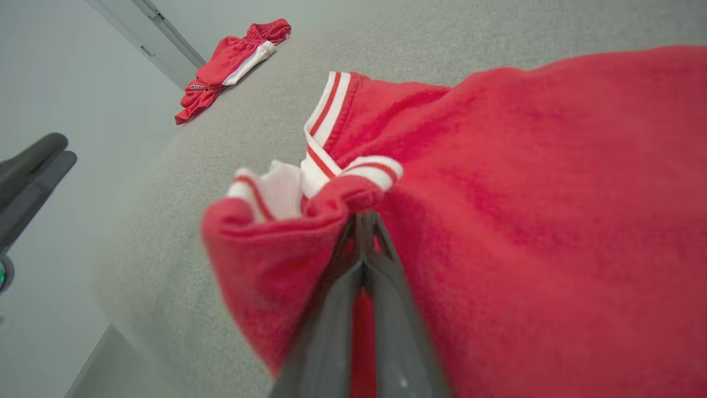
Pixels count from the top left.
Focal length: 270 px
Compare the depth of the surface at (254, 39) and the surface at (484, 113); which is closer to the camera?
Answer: The surface at (484, 113)
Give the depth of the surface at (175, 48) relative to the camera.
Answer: 98.8 cm
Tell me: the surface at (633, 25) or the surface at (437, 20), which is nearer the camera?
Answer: The surface at (633, 25)
